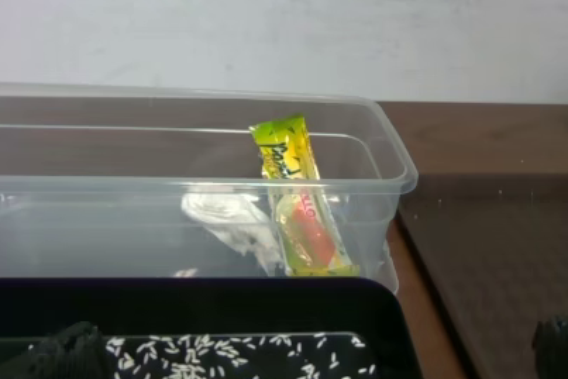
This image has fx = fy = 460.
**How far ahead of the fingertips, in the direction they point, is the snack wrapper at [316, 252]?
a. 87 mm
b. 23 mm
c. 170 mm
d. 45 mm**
c

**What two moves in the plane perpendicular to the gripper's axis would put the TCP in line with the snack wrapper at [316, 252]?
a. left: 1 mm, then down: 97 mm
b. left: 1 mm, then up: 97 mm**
a

